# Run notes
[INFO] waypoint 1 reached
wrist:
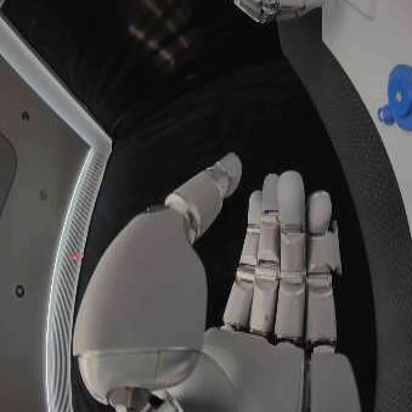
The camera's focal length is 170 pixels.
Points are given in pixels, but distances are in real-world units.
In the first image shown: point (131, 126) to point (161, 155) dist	68.9 centimetres.
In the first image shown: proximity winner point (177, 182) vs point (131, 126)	Point (177, 182).
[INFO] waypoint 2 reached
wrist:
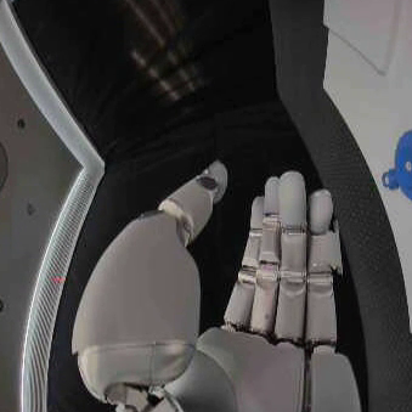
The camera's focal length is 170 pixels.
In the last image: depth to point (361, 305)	22.1 centimetres.
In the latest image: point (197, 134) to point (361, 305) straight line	128.7 centimetres.
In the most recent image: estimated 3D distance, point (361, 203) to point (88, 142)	190.0 centimetres.
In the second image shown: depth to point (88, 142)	137.9 centimetres.
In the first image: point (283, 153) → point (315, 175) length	18.8 centimetres.
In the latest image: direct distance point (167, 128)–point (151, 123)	14.2 centimetres.
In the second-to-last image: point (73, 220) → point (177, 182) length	102.1 centimetres.
